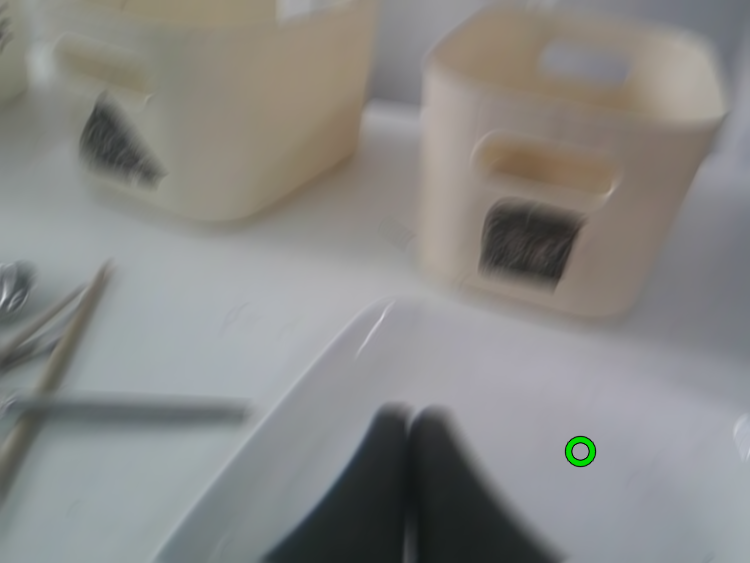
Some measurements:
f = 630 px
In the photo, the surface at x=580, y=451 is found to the right of the gripper.
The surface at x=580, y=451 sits 33 cm from the camera.
